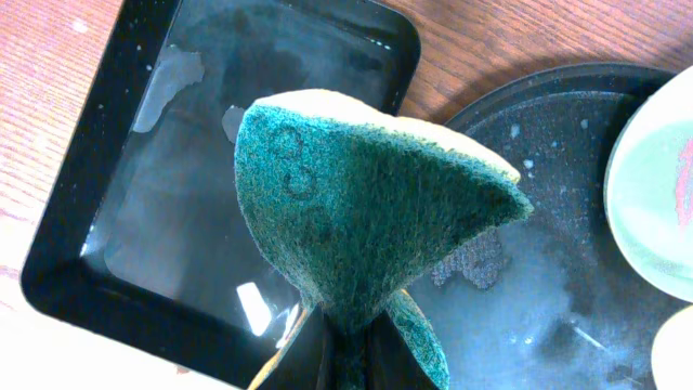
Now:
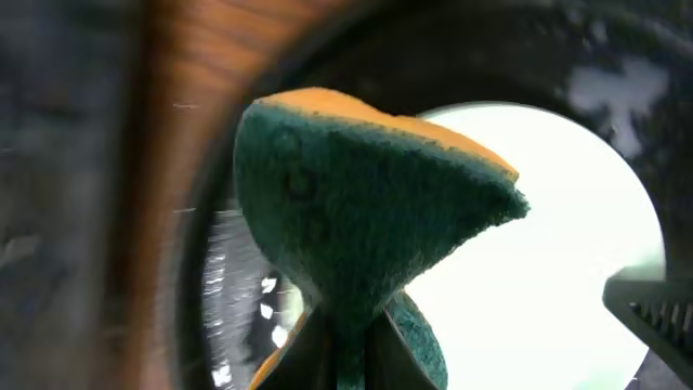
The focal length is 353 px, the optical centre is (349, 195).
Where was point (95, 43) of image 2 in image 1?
[347, 77]
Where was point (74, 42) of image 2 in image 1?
[335, 74]
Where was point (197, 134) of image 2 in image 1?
hidden
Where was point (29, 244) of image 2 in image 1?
hidden
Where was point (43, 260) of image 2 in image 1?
hidden
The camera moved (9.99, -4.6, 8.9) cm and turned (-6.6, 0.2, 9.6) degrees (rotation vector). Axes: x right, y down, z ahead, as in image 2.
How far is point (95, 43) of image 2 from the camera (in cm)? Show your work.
In image 1: (347, 77)
Lens distortion: small
With the camera's turn undone = (347, 77) rotated by (6.6, -0.2, -9.6) degrees = (322, 32)
Parallax in x = 322 - 95 = 227 px
Pixels from centre = 322 - 349 = -27 px
Depth = (focal length * move right - pixels from centre * move ahead) / parallax = (353 * 9.99 - (-27) * 8.9) / 227 = (3526.47 - (-240.3)) / 227 = 3766.77 / 227 = 16.6 cm
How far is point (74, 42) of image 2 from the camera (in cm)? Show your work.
In image 1: (335, 74)
Lens distortion: small
With the camera's turn undone = (335, 74) rotated by (6.6, -0.2, -9.6) degrees = (309, 31)
Parallax in x = 309 - 74 = 235 px
Pixels from centre = 309 - 349 = -40 px
Depth = (focal length * move right - pixels from centre * move ahead) / parallax = (353 * 9.99 - (-40) * 8.9) / 235 = (3526.47 - (-356)) / 235 = 3882.47 / 235 = 16.5 cm
